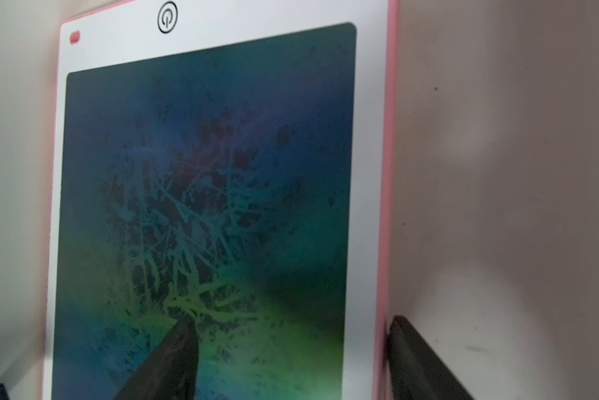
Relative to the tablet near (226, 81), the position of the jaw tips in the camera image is lower.
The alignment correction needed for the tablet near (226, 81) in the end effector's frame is 2.7 cm left and 5.9 cm up.
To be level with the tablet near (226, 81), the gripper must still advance 5.9 cm.
